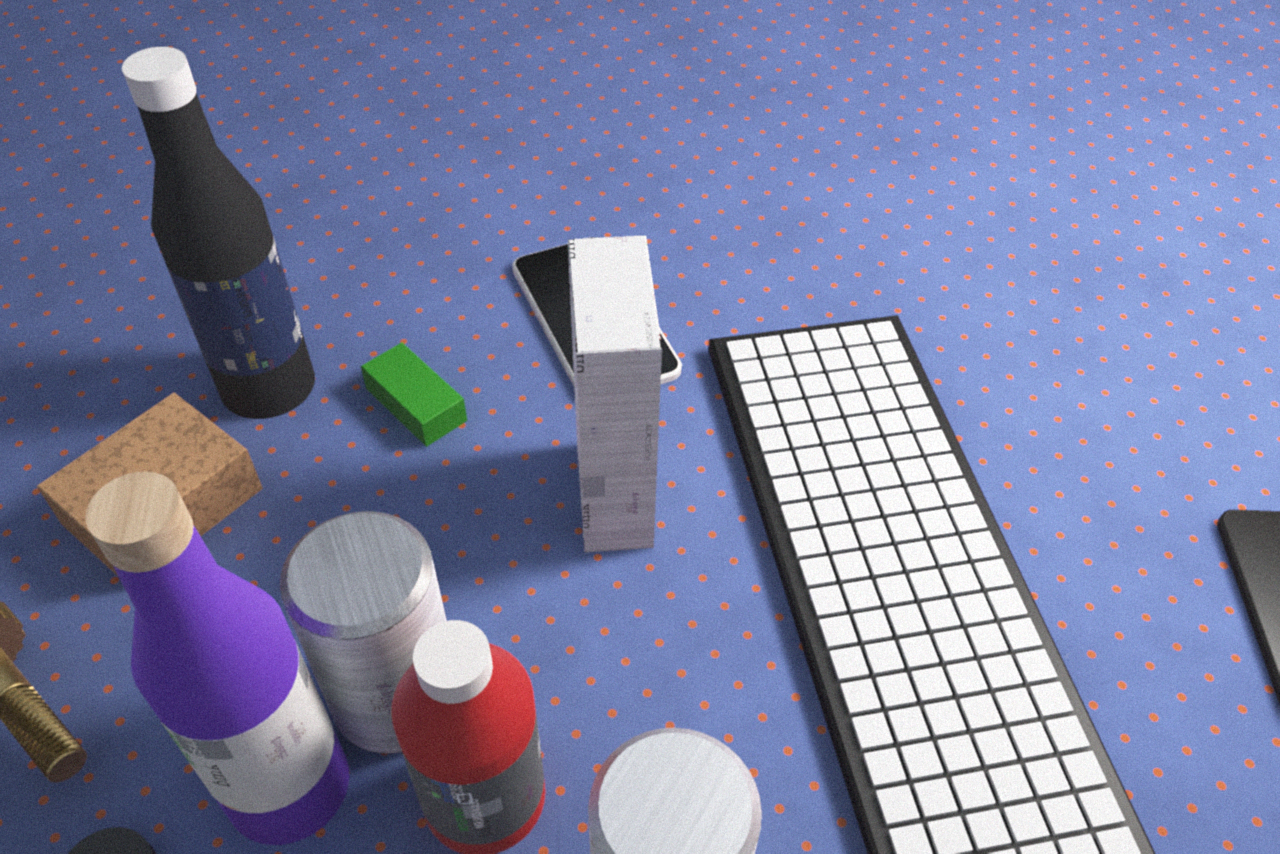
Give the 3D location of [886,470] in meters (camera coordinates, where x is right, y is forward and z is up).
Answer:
(0.145, 0.666, -0.026)

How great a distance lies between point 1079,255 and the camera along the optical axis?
2.681ft

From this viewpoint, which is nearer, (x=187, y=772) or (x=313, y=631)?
(x=313, y=631)

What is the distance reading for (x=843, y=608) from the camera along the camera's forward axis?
605 millimetres

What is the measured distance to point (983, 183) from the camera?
870mm

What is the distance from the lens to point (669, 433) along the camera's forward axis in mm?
704

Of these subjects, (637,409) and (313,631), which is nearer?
(313,631)

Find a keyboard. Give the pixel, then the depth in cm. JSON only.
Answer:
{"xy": [913, 605], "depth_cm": 60.7}

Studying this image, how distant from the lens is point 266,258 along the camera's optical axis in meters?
0.633

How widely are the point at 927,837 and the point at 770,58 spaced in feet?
2.231

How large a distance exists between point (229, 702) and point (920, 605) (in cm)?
35.6

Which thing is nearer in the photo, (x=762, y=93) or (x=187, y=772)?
(x=187, y=772)

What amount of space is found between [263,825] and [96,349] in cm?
37.4

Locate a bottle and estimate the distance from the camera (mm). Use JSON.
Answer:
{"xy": [218, 247], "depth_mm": 603}

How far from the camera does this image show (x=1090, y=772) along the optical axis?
548mm

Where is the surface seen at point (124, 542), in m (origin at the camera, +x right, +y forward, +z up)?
(-0.169, 0.370, -0.038)

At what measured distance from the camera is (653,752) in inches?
17.35

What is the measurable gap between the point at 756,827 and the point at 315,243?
556 millimetres

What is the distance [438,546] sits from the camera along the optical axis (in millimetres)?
647
